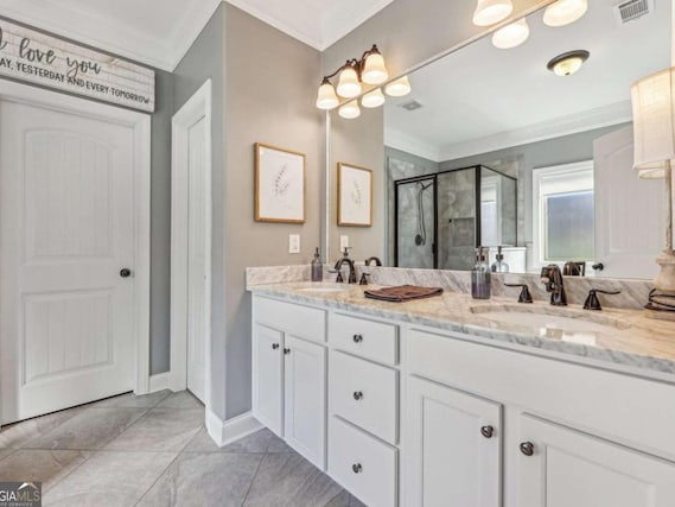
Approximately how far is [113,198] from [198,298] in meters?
0.94

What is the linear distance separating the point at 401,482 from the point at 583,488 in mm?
580

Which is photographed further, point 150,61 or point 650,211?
point 150,61

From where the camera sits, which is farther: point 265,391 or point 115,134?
point 115,134

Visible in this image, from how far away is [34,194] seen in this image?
6.85ft

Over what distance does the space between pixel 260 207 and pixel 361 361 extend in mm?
1130

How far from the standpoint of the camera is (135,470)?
5.29 ft

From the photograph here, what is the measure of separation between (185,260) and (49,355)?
3.35 ft

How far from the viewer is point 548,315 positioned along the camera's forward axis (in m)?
1.15

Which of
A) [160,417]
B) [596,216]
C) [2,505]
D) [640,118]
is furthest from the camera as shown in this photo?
[160,417]

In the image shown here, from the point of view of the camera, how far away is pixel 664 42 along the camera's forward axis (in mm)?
1013

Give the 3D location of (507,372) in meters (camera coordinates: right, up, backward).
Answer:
(0.46, -0.32, -0.85)

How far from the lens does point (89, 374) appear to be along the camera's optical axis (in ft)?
7.55

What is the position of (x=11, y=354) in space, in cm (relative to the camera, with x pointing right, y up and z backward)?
(-200, -62, -201)

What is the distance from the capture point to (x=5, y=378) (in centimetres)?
199

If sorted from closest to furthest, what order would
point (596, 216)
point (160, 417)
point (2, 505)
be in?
1. point (596, 216)
2. point (2, 505)
3. point (160, 417)

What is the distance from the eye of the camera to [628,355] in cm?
66

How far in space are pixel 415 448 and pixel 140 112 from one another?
2.79 metres

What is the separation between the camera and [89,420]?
208cm

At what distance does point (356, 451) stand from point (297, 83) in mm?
2129

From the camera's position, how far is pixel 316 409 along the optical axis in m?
1.44

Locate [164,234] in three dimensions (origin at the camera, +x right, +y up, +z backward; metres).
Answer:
(-1.36, 0.15, -2.54)

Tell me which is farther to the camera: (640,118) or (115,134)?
(115,134)
